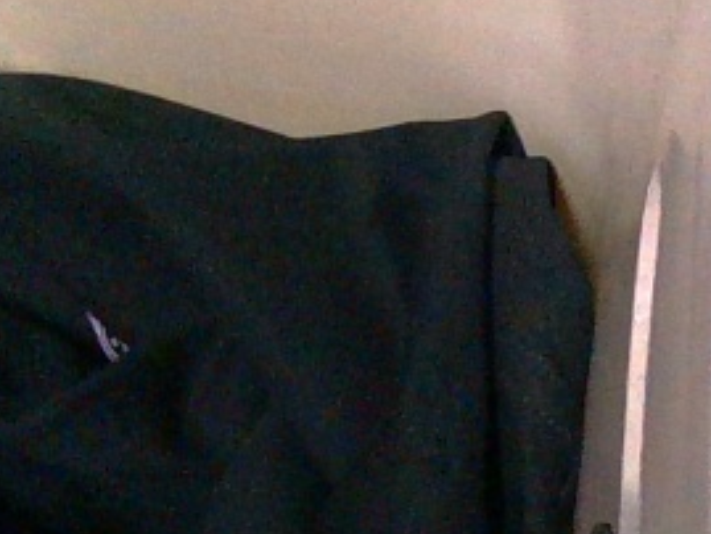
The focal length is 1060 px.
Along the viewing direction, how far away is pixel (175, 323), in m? Somewhere near 0.237 m.
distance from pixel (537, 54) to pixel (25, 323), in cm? roughly 13.4 cm
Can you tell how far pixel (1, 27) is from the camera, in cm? 25.9 cm or so.
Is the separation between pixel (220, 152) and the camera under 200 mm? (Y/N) N
